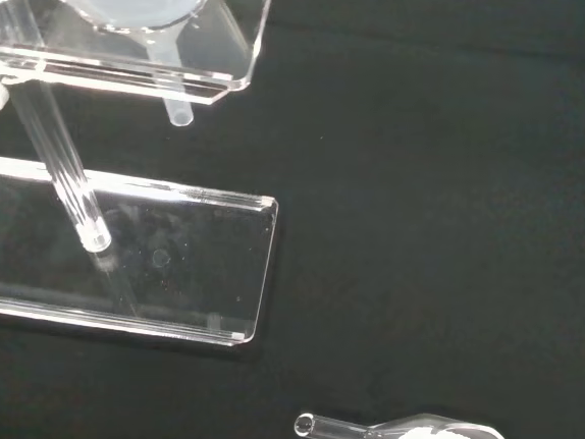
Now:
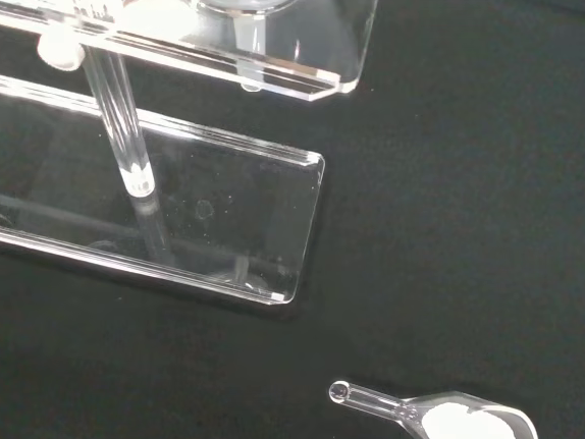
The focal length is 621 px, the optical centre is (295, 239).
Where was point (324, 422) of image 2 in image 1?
out of view
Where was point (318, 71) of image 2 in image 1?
[214, 74]
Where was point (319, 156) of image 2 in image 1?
[272, 199]
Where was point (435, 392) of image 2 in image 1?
[404, 416]
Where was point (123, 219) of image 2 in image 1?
[82, 276]
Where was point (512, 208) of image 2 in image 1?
[465, 233]
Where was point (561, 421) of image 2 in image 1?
[537, 438]
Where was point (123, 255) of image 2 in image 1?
[80, 309]
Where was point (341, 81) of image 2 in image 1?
[233, 79]
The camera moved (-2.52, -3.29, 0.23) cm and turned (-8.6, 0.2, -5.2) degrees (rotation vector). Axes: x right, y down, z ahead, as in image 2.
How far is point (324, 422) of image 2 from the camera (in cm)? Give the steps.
Same point in image 1: out of view, so can't triangulate
Depth ~ 32.1 cm
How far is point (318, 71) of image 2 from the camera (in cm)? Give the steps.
Same point in image 1: (214, 74)
Lens distortion: small
Without the rotation = (214, 74) rotated by (8.6, -0.2, 5.2) degrees = (228, -38)
Parallax in y = -38 - 71 = -109 px
Pixels from centre = -38 - 239 = -277 px
Depth = (focal length * move down - pixels from centre * move ahead) / parallax = (621 * (-3.29) - (-277) * 0.23) / (-109) = (-2043.09 - (-63.71)) / (-109) = -1979.38 / (-109) = 18.2 cm
